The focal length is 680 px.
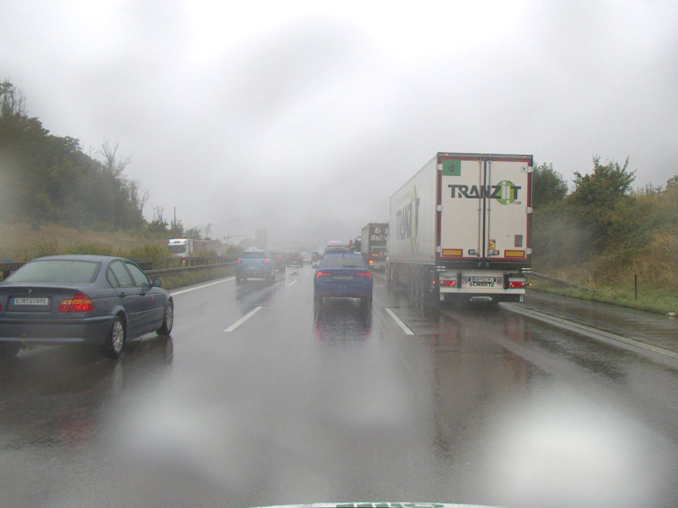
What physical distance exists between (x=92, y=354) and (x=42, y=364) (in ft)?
1.99

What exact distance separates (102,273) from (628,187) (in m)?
33.4

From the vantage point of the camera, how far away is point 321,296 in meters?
19.4

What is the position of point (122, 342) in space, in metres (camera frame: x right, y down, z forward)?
(-3.11, 1.22, 9.91)

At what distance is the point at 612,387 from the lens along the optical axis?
7922 mm

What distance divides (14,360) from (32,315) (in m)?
0.56

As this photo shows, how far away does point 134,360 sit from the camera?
9.70 m

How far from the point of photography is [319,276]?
64.1ft

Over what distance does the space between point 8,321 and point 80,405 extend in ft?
4.40

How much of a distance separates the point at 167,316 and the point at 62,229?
3.88m

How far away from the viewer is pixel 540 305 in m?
17.9

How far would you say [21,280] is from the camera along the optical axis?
8.66 metres

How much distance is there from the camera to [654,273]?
89.1 feet

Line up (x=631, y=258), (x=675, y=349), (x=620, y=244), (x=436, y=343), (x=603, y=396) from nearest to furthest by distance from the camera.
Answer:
(x=603, y=396)
(x=675, y=349)
(x=436, y=343)
(x=631, y=258)
(x=620, y=244)

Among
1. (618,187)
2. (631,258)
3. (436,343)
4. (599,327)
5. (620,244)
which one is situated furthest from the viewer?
(618,187)

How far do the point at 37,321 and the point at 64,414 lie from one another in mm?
1169

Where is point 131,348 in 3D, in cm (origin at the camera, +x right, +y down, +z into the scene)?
(-268, 116, 891)

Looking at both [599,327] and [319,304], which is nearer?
[599,327]

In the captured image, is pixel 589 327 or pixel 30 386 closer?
pixel 30 386

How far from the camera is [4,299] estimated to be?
8.76 metres

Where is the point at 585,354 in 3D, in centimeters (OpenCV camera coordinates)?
(632, 247, 1738)

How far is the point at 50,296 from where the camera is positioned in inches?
342

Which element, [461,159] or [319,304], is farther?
[319,304]
